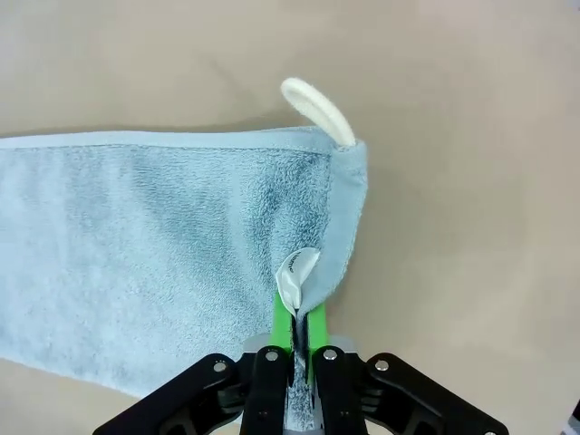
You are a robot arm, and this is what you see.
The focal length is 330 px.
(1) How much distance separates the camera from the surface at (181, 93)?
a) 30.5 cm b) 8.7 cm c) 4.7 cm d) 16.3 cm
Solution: d)
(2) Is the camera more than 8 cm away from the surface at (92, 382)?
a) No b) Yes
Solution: b)
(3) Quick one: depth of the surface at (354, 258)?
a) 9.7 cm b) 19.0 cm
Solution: b)
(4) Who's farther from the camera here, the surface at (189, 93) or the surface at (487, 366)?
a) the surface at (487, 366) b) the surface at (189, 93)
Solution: a)
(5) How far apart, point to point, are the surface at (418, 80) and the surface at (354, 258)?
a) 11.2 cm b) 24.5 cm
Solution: a)
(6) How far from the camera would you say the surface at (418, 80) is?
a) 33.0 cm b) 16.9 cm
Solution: b)
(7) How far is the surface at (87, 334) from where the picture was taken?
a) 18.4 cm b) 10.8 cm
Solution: a)
